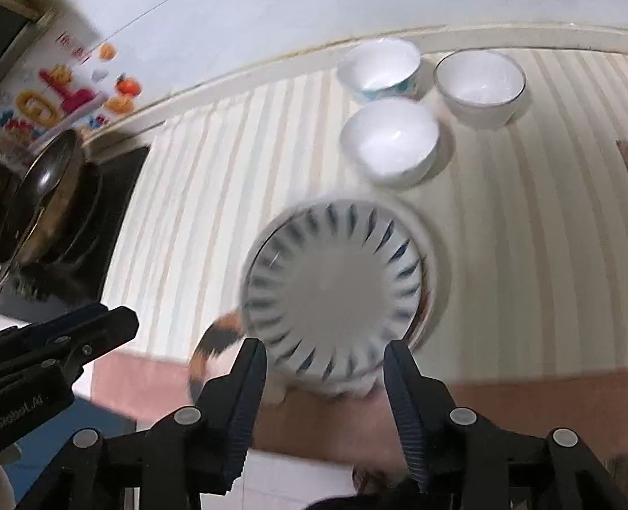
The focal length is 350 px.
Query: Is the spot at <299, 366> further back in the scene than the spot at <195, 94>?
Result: No
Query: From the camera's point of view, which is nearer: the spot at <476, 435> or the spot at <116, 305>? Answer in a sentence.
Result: Of the spot at <476, 435> and the spot at <116, 305>, the lower depth value goes to the spot at <476, 435>.
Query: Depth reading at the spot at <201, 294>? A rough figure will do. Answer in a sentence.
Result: The z-distance from the camera to the spot at <201, 294> is 18 inches.
